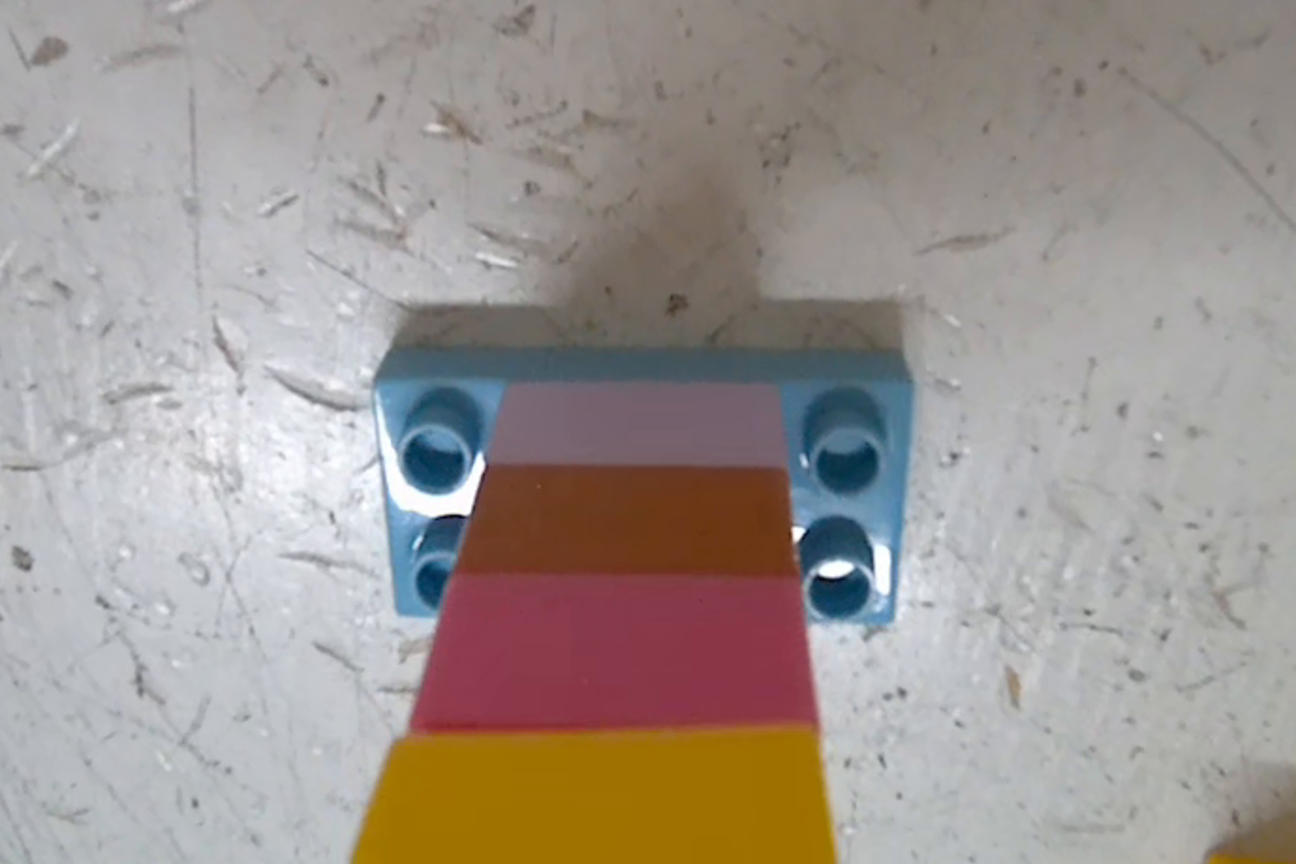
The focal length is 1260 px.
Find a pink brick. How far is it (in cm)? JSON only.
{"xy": [628, 425], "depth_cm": 14.1}
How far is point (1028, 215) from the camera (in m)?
0.148
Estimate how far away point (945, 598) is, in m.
0.165
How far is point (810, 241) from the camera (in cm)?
15.0
